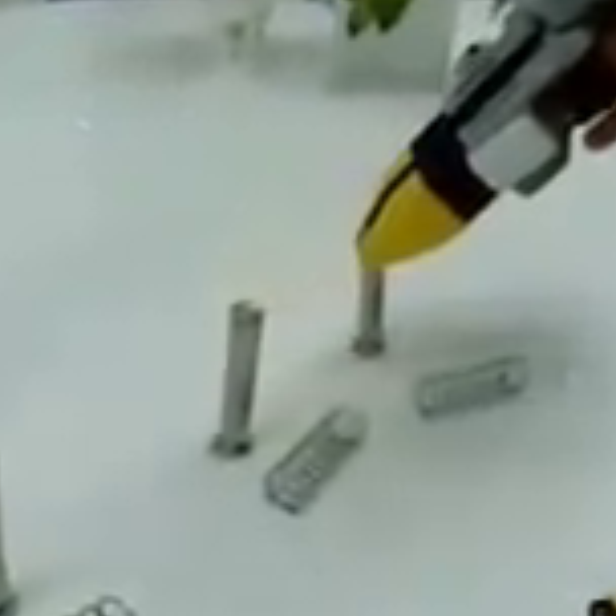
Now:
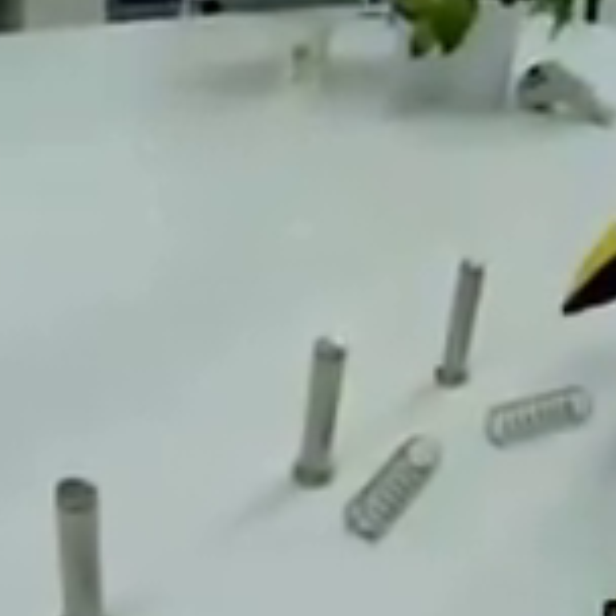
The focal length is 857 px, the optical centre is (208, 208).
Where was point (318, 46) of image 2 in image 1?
[255, 24]
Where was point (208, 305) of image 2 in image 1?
[132, 276]
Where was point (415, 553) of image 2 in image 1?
[339, 526]
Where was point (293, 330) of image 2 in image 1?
[213, 297]
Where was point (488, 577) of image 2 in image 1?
[416, 551]
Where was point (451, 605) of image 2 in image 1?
[377, 580]
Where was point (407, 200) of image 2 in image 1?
[340, 174]
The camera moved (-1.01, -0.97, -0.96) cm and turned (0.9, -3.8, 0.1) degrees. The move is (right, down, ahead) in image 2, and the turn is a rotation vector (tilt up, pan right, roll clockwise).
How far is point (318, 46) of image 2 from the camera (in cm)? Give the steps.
Same point in image 1: (255, 24)
Lens distortion: small
With the camera's turn undone = (255, 24) rotated by (-0.9, 3.8, -0.1) degrees = (312, 37)
Parallax in y = 37 − 46 = -9 px, too small to triangulate
Depth by eye ≈ 94.8 cm
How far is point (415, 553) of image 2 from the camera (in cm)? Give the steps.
Same point in image 1: (339, 526)
Lens distortion: too large to triangulate
Depth by eye ≈ 27.5 cm
